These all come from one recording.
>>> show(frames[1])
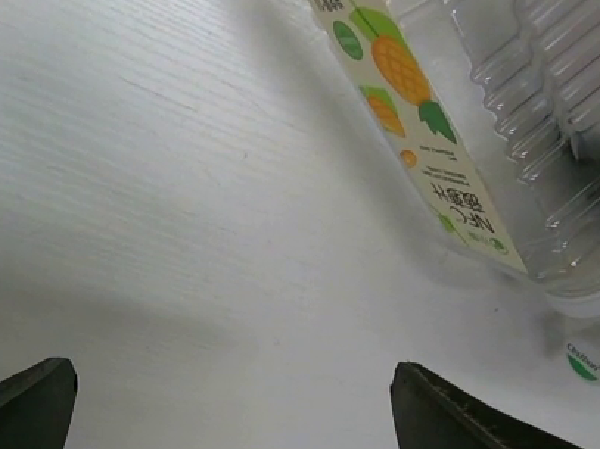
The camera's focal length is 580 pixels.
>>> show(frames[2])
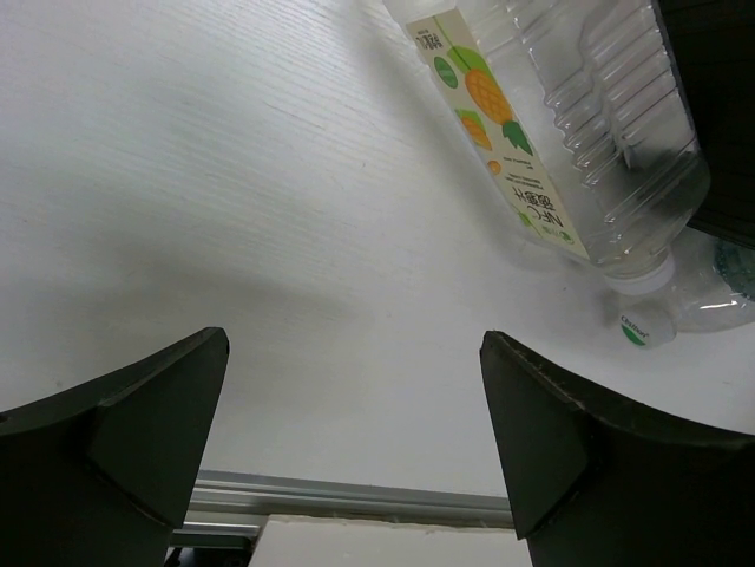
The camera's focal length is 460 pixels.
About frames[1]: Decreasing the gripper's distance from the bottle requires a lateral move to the right.
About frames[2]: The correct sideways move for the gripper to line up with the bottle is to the right.
